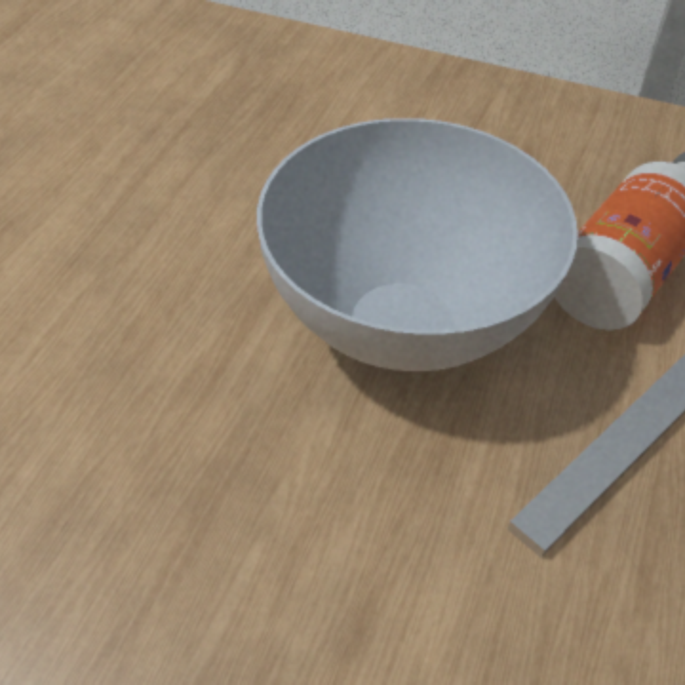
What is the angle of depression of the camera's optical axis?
~50 deg
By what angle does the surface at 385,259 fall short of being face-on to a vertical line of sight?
~43 deg
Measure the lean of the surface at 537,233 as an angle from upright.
~22 deg
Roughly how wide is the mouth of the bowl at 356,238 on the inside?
~19 centimetres
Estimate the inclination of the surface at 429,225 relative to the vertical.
~39 deg
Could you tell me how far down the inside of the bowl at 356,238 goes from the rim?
~10 centimetres
